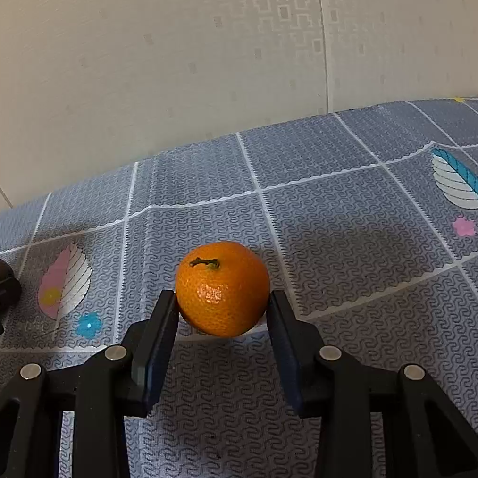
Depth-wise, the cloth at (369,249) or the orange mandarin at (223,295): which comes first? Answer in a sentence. Of the orange mandarin at (223,295) and the cloth at (369,249), the one nearer the lens is the orange mandarin.
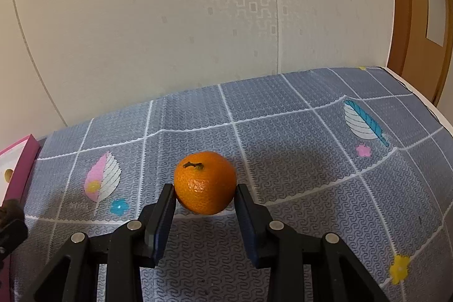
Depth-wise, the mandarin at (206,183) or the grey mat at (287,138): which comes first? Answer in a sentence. Of the grey mat at (287,138) and the mandarin at (206,183), the one nearer the lens is the mandarin.
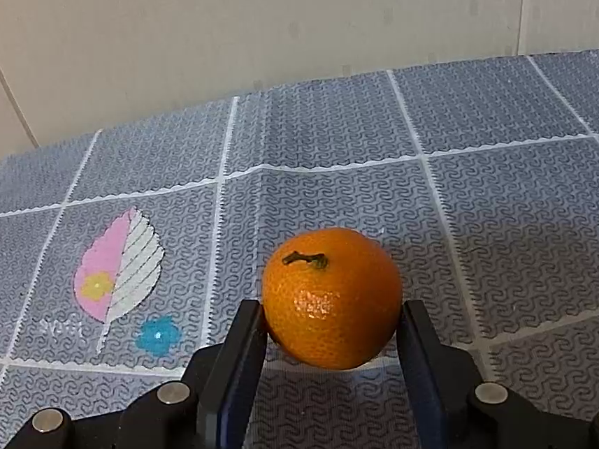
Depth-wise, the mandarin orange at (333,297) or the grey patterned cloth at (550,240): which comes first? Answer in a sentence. Of the grey patterned cloth at (550,240) and the mandarin orange at (333,297), the one nearer the lens is the mandarin orange.
